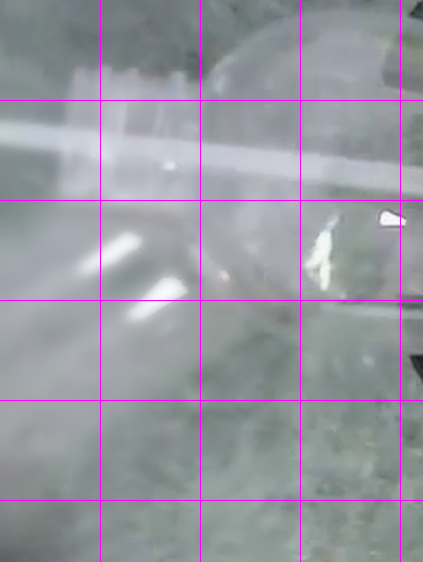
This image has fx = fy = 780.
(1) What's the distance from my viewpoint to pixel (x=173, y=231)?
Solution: 17.3 cm
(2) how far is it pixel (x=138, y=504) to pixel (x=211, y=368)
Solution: 3.1 cm
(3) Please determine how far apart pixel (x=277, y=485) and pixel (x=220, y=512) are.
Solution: 1.3 cm
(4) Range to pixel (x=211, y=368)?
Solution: 17.3 cm
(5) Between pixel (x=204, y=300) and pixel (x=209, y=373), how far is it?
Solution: 1.5 cm
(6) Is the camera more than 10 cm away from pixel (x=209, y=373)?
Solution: yes
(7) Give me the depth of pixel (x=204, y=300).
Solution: 17.3 cm
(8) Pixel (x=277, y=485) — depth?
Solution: 17.4 cm
